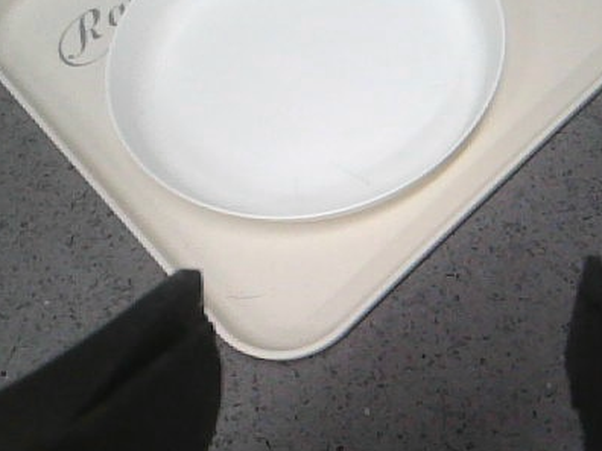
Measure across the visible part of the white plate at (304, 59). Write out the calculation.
Real size ≈ 18.6 cm
Opposite edges: (108, 60), (500, 60)
Size in pixels = 500 − 108 = 392 px
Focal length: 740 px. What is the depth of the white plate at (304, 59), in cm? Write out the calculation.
Distance from the camera = focal length × real size ÷ size in pixels = 740 × 18.6 ÷ 392 = 35.1 cm
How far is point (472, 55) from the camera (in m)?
0.35
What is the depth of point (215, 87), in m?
0.36
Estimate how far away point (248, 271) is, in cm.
31.0
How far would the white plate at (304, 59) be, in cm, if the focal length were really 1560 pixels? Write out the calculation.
Distance from the camera = focal length × real size ÷ size in pixels = 1560 × 18.6 ÷ 392 = 74.0 cm
